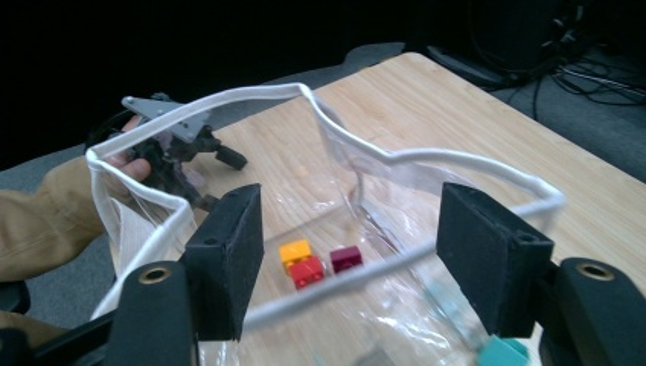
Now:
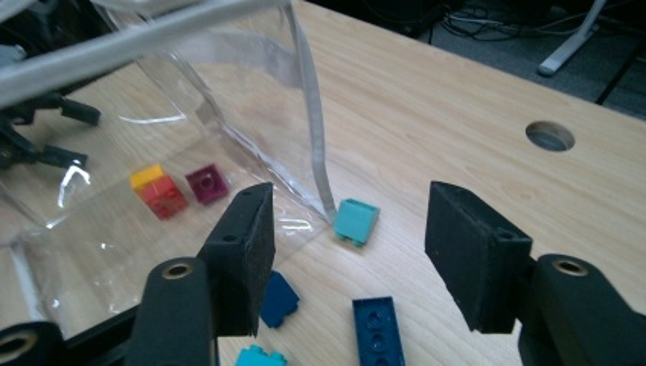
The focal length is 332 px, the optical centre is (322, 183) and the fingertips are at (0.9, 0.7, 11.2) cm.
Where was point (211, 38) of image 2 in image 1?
[414, 171]
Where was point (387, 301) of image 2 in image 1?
out of view
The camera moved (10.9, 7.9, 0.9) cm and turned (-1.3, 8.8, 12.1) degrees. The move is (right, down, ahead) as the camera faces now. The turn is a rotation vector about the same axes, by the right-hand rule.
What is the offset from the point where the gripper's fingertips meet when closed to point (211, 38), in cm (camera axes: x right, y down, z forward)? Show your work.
In image 1: (414, 171)
Lens distortion: small
Without the rotation = (414, 171) rotated by (1.3, -8.8, -12.1) degrees = (356, 151)
Parallax in x = 356 - 211 = 145 px
Pixels from centre = 356 - 322 = 34 px
Depth = (focal length * move right - pixels from centre * move ahead) / parallax = (332 * 10.9 - 34 * 0.9) / 145 = (3618.8 - 30.6) / 145 = 3588.2 / 145 = 24.7 cm
Right of the camera = (x - centre x) * depth / focal length = (211 - 322) * 24.7 / 332 = -8.3 cm
Down from the camera = (y - centre y) * depth / focal length = (38 - 183) * 24.7 / 332 = -10.8 cm
Offset = (right, down, depth) - fingertips = (-8.3, -10.8, 24.7) - (0.9, 0.7, 11.2) = (-9.2, -11.5, 13.5) cm
Would the fingertips close on that exact spot? no
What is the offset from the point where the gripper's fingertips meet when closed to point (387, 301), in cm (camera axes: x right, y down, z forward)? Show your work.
In image 1: out of view, so can't triangulate
Depth: about 25.8 cm
Right of the camera = (x - centre x) * depth / focal length = (387 - 322) * 25.8 / 332 = 5.1 cm
Down from the camera = (y - centre y) * depth / focal length = (301 - 183) * 25.8 / 332 = 9.2 cm
Offset = (right, down, depth) - fingertips = (5.1, 9.2, 25.8) - (0.9, 0.7, 11.2) = (4.2, 8.5, 14.6) cm
Would the fingertips close on that exact spot? no
